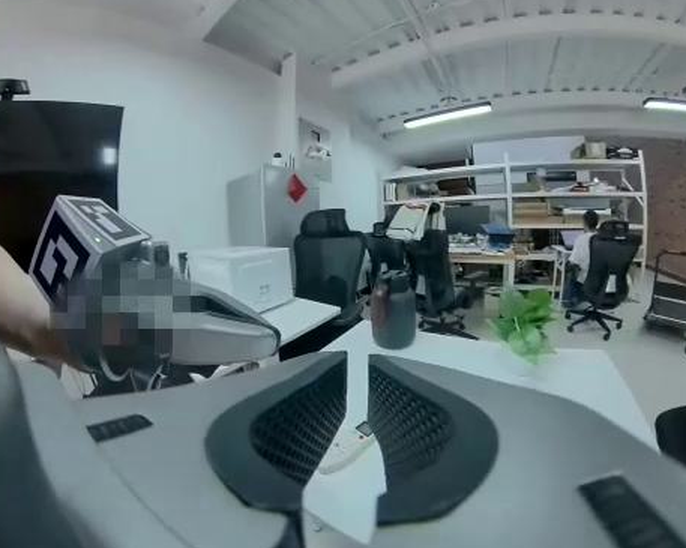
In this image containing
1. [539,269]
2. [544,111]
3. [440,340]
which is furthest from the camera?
[539,269]

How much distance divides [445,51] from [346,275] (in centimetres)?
214.3

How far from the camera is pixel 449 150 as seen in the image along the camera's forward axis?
140.40 inches

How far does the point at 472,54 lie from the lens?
4.854 feet

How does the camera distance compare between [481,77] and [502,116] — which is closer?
[481,77]

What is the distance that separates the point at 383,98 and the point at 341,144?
115.6cm

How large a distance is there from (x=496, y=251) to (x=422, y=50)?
6.938ft

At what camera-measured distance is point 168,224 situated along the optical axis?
1.318m

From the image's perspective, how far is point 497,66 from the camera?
1566 mm

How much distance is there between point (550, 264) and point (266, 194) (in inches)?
152.58

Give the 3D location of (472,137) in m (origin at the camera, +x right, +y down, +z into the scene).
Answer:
(2.025, -2.113, 2.832)

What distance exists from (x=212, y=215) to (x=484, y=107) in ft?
9.899

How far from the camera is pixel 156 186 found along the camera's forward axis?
3.969 ft

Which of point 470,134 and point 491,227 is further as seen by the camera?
point 470,134

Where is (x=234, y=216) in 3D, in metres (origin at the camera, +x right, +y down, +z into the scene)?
(-0.803, -0.404, 1.568)

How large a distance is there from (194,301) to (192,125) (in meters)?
1.833

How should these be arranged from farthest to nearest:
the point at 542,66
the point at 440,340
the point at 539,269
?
the point at 539,269 → the point at 542,66 → the point at 440,340

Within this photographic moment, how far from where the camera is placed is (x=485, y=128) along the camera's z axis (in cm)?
264.4

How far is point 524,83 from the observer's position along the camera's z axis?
1.713 meters

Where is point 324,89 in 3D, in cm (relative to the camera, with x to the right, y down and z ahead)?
(-23.2, -199.6, 199.6)

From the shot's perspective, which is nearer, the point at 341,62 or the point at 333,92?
the point at 341,62

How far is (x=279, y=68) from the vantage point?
177.3 cm

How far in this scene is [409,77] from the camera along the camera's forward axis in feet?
6.692
